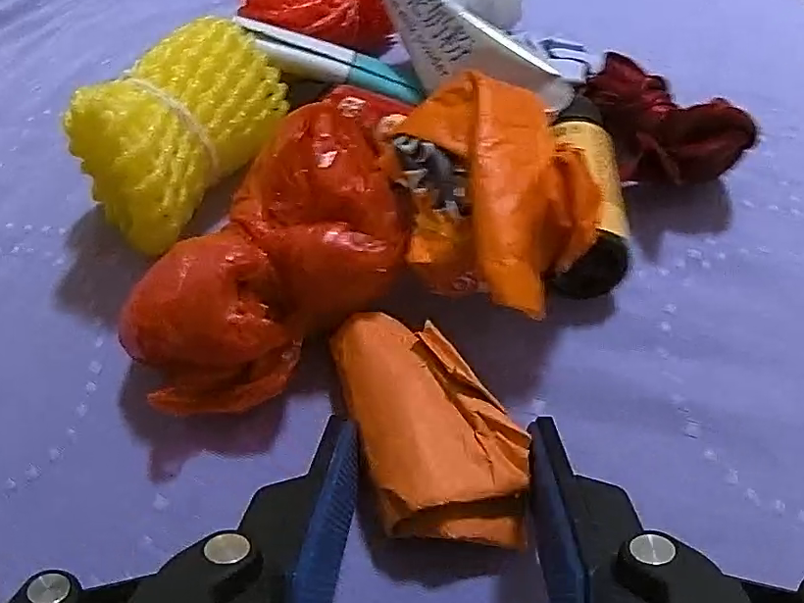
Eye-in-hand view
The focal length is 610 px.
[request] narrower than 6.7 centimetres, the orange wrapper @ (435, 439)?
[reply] Yes
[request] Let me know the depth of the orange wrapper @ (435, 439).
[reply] 11.2 centimetres
